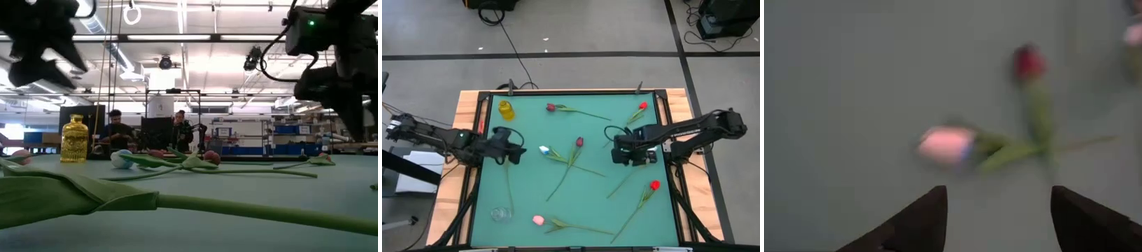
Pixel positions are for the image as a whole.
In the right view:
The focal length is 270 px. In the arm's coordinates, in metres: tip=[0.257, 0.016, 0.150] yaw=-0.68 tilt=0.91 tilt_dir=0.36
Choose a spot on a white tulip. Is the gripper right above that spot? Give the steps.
White tulip: at (947, 143)
Going straight down, the gripper lands at: (889, 234)
Gap right in the image ≈ 0.041 m
Gap up in the image ≈ 0.088 m
Image right, in the arm's axes = (cos(yaw), sin(yaw)) = (cos(-0.68), sin(-0.68)) = (0.778, -0.629)
Image up, in the arm's axes = (-sin(yaw), cos(yaw)) = (0.629, 0.778)
Move = gap right * image right + gap up * image up = 0.041 * (0.778, -0.629) + 0.088 * (0.629, 0.778) = (0.087, 0.043) m
Goal = tip + move = (0.257, 0.016) + (0.087, 0.043) = (0.344, 0.059) m
Length of the move = sqrt(0.087^2 + 0.043^2) = 0.097 m
Lined up (within 0.02 m)? 0.097 >= 0.02, so no
